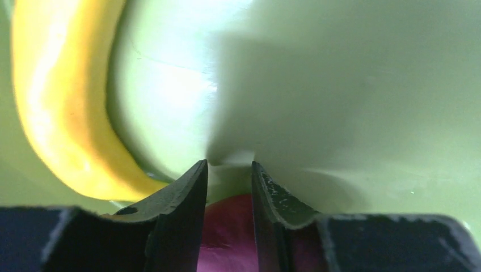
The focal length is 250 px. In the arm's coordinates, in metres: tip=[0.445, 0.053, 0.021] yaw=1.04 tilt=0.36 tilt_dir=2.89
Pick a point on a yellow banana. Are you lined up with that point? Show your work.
Yellow banana: pixel (62, 28)
Where the gripper would land: (230, 164)
Error right in the picture ≈ -0.055 m
Error up in the picture ≈ 0.080 m
Picture right, in the arm's axes = (cos(yaw), sin(yaw)) = (cos(1.04), sin(1.04)) = (0.506, 0.862)
Picture up, in the arm's axes = (-sin(yaw), cos(yaw)) = (-0.862, 0.506)
Move = error right × picture right + error up × picture up = -0.055 × (0.506, 0.862) + 0.080 × (-0.862, 0.506) = (-0.097, -0.007) m
Goal = tip + move = (0.445, 0.053) + (-0.097, -0.007) = (0.348, 0.046) m
Length of the move = √((-0.097)² + (-0.007)²) = 0.097 m
Lined up (within 0.02 m)? 0.097 ≥ 0.02, so no
